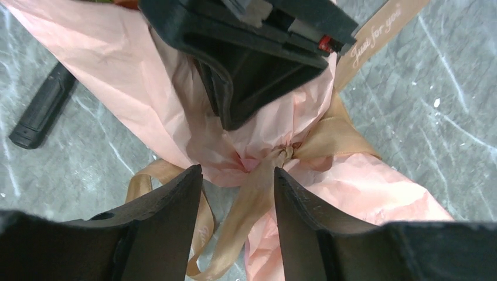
Sliding the tan ribbon at <333, 139> over to the pink paper at <140, 76> would move it in the image in this vertical direction: up.
The gripper lines up with the tan ribbon at <333, 139> by moving to the right.
Horizontal move in the image needed to bring the pink paper at <140, 76> to the tan ribbon at <333, 139>: right.
